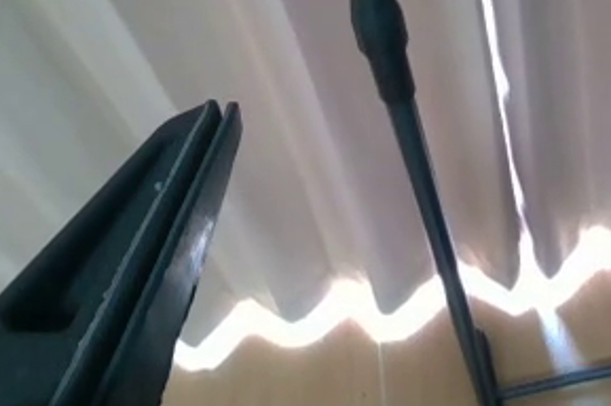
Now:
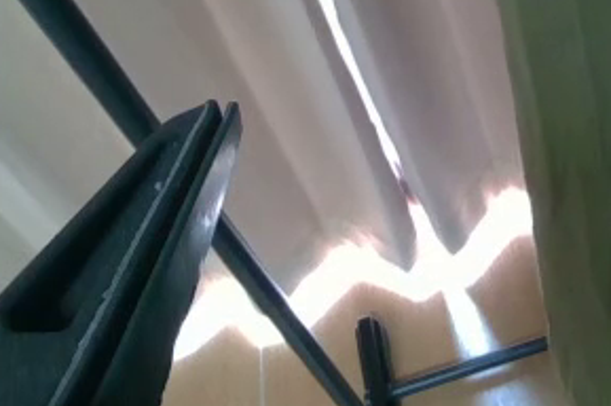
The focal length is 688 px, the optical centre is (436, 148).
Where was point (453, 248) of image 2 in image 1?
[549, 274]
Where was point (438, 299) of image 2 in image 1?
[533, 315]
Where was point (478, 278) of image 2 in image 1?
[567, 300]
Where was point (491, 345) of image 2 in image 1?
[579, 360]
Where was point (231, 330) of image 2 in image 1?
[351, 323]
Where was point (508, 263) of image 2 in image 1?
[593, 291]
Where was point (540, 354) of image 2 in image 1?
out of view
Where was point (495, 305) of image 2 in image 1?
[581, 326]
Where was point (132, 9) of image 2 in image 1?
[364, 91]
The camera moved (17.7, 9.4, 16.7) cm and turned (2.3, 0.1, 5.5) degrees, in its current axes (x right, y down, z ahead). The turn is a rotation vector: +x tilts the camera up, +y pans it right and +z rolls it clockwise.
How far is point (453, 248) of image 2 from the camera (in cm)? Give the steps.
In image 1: (549, 274)
Lens distortion: small
With the camera's turn undone = (549, 274) rotated by (-2.3, -0.1, -5.5) degrees = (562, 291)
Disparity in x = 562 - 453 = 109 px
Pixels from centre = 562 - 436 = 126 px
Depth = (focal length × move right - pixels from centre × move ahead) / disparity = (688 × 17.7 - 126 × 16.7) / 109 = (12177.6 - 2104.2) / 109 = 10073.4 / 109 = 92.4 cm
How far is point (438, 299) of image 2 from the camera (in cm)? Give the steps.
In image 1: (533, 315)
Lens distortion: small
With the camera's turn undone = (533, 315) rotated by (-2.3, -0.1, -5.5) degrees = (550, 334)
Disparity in x = 550 - 438 = 112 px
Pixels from centre = 550 - 436 = 114 px
Depth = (focal length × move right - pixels from centre × move ahead) / disparity = (688 × 17.7 - 114 × 16.7) / 112 = (12177.6 - 1903.8) / 112 = 10273.8 / 112 = 91.7 cm
